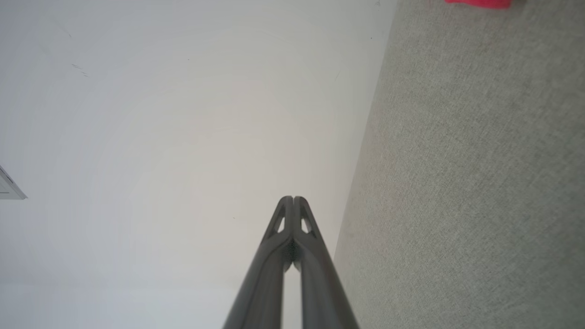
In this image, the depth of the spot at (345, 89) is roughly 0.50 meters.
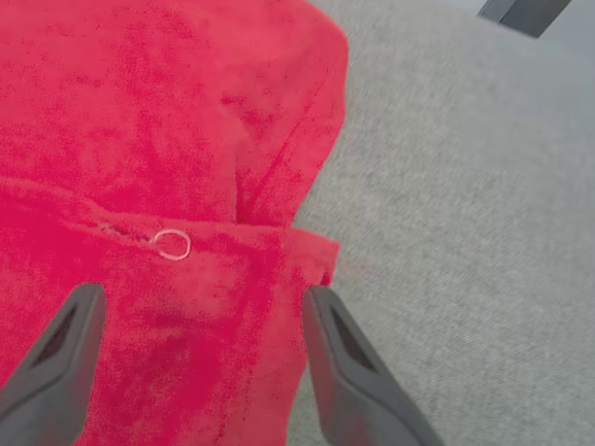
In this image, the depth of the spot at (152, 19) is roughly 0.20 meters.
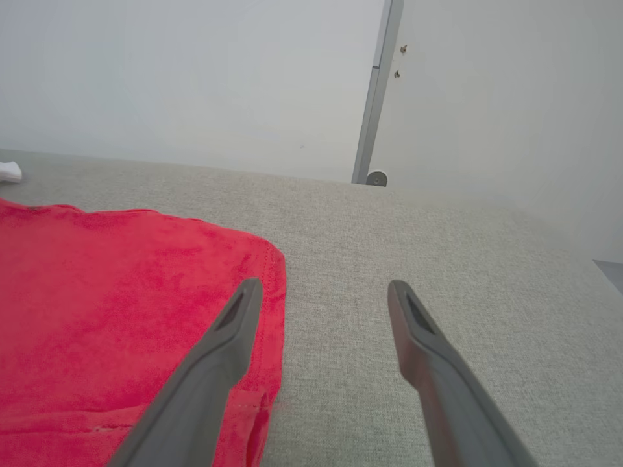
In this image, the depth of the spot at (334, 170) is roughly 0.61 meters.
